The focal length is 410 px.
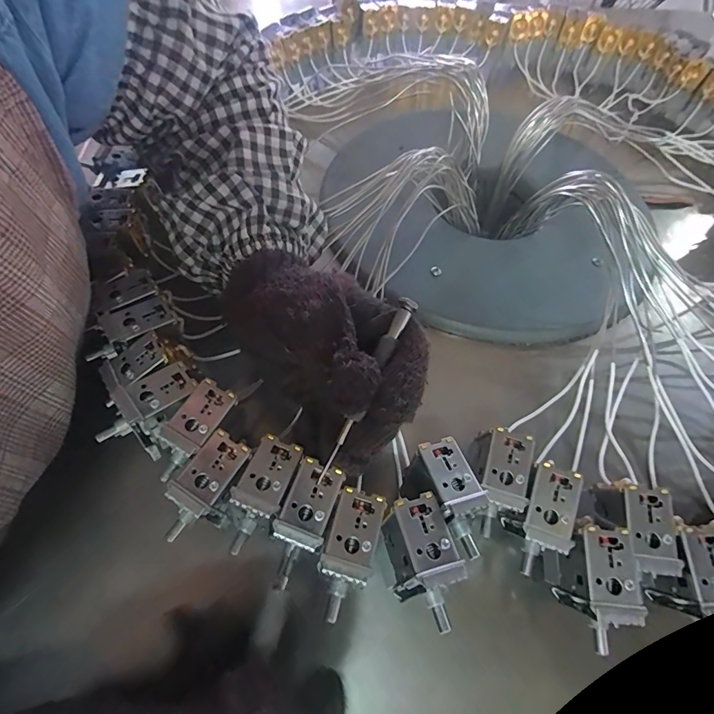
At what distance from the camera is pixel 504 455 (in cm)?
20.8

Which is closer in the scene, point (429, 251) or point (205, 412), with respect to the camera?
point (205, 412)

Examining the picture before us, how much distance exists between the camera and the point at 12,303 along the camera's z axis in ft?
0.586

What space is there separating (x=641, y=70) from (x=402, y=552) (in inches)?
26.02

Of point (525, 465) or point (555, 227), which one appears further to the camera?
point (555, 227)

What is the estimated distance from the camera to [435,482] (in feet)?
0.643

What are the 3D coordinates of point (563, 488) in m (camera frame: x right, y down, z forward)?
(0.101, 0.064, 0.199)

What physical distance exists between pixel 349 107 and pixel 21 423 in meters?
0.409

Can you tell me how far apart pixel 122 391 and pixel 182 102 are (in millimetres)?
175

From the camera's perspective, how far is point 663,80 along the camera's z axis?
500mm

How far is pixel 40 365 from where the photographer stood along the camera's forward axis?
0.201 meters

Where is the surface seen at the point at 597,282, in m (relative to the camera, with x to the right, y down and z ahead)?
(0.205, -0.064, 0.347)

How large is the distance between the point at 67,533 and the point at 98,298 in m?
0.143

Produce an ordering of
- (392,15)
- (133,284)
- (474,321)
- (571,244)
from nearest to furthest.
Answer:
1. (133,284)
2. (474,321)
3. (571,244)
4. (392,15)

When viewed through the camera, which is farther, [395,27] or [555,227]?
[395,27]

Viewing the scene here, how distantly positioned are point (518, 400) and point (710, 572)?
0.132m

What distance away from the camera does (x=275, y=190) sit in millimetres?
242

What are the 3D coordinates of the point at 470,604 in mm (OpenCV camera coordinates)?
(144, 314, 518)

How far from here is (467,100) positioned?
0.370 metres

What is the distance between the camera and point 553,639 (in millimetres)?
475

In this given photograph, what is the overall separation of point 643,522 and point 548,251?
0.814 feet

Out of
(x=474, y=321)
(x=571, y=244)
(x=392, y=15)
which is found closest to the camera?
(x=474, y=321)

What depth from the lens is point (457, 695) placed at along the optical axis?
0.478 metres
